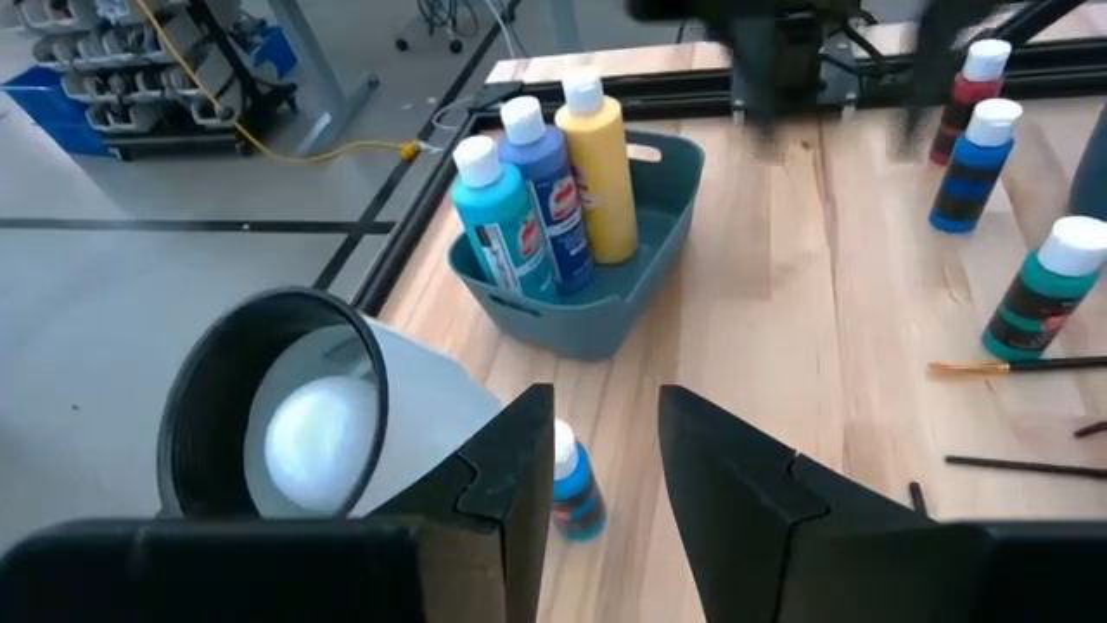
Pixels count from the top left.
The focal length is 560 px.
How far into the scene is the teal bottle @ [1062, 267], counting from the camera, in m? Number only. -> 0.310
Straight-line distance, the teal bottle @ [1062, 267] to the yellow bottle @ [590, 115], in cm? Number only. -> 29.8
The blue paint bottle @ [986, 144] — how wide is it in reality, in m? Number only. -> 0.035
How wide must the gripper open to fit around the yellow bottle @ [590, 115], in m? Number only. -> 0.043
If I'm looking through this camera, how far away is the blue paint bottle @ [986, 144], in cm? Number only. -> 39.0
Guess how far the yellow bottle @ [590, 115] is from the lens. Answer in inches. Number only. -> 15.7
